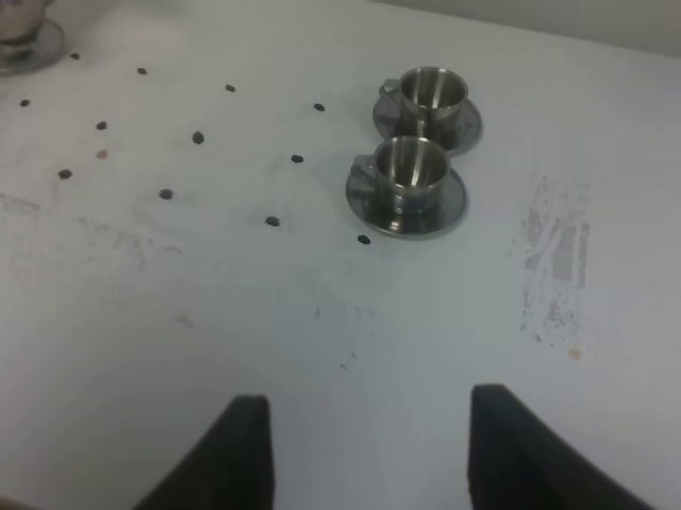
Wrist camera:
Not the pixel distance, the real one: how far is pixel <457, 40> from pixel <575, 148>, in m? 0.188 meters
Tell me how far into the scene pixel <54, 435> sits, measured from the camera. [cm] That's 38.2 centimeters.
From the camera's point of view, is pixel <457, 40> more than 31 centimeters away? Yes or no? yes
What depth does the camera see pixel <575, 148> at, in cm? I'd say 57.4 centimeters.
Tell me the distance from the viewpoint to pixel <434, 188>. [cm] I'd estimate 47.9 centimeters.
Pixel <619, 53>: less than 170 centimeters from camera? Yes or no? yes
